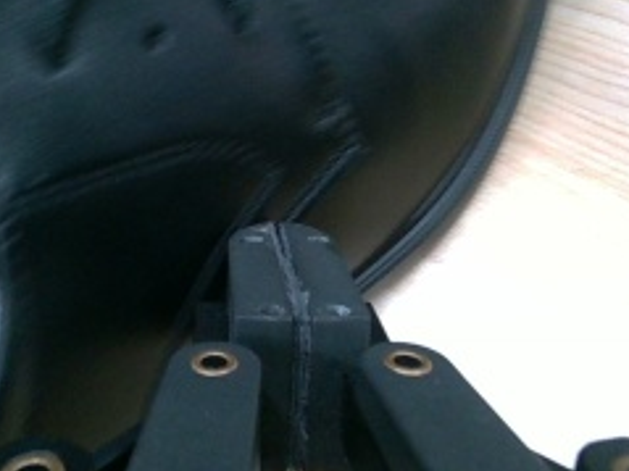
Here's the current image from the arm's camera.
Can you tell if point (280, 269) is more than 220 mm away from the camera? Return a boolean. False
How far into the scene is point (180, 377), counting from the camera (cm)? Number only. 6.8
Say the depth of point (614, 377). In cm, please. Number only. 14.3
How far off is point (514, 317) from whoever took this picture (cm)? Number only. 15.1
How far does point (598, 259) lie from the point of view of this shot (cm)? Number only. 15.4
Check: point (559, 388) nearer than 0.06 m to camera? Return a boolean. False
